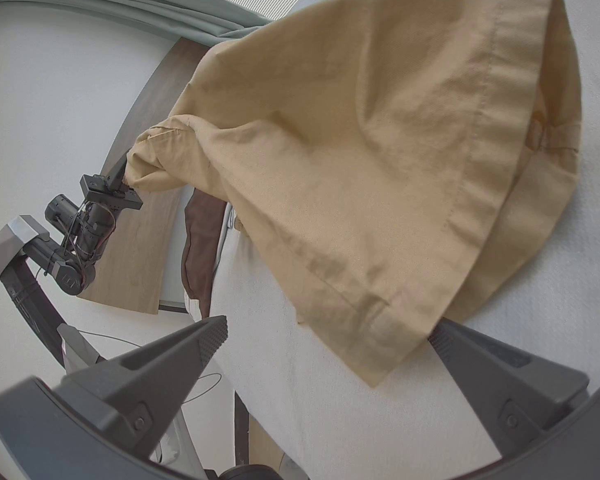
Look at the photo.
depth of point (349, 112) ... 11 cm
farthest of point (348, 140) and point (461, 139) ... point (348, 140)
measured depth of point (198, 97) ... 20 cm
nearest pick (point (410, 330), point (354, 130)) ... point (410, 330)
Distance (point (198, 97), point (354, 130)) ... 20 cm
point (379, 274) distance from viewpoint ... 9 cm
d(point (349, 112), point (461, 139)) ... 7 cm
